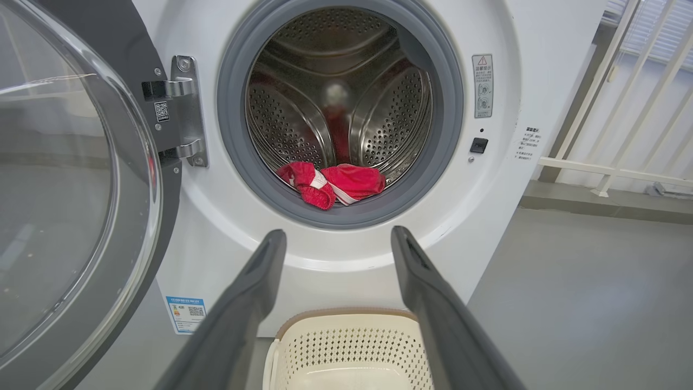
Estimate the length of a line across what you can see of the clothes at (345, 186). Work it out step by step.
Actual size ≈ 16.4 cm
Edge pixels: (290, 185), (383, 188)
Apparent size = √((383 − 290)² + (188 − 185)²) = 93 px
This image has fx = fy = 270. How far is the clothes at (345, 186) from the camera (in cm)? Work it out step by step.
Depth = focal length × actual size / apparent size = 270 × 16.4 / 93 = 47.6 cm
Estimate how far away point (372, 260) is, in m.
0.458
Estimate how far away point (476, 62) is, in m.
0.326
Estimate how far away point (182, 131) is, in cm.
33.0
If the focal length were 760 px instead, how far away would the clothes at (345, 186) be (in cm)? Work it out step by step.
Depth = focal length × actual size / apparent size = 760 × 16.4 / 93 = 134.0 cm
